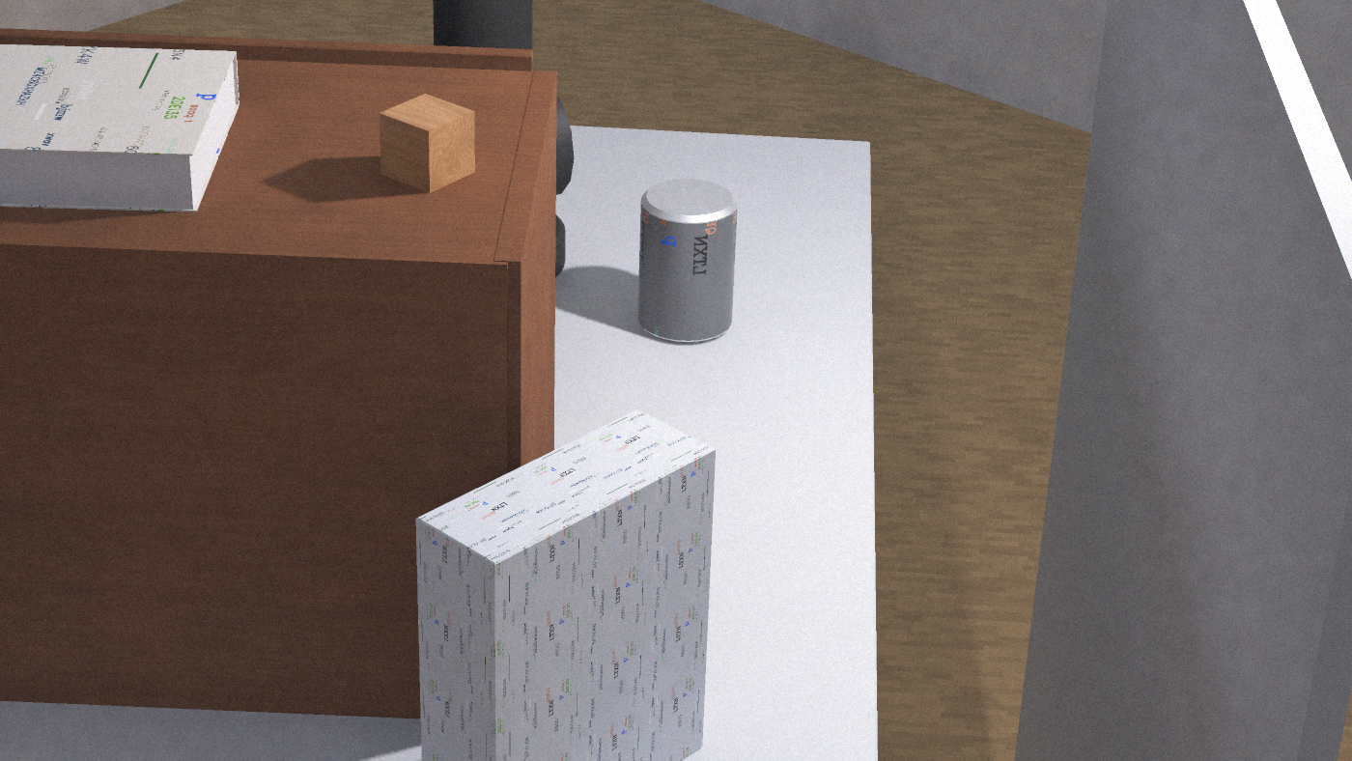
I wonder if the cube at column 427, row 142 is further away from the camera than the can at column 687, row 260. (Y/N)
N
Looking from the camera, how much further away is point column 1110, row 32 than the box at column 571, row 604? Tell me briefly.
2.8 feet behind.
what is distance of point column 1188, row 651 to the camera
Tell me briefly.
About 5.2 feet from the camera.
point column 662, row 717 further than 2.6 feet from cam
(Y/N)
Y
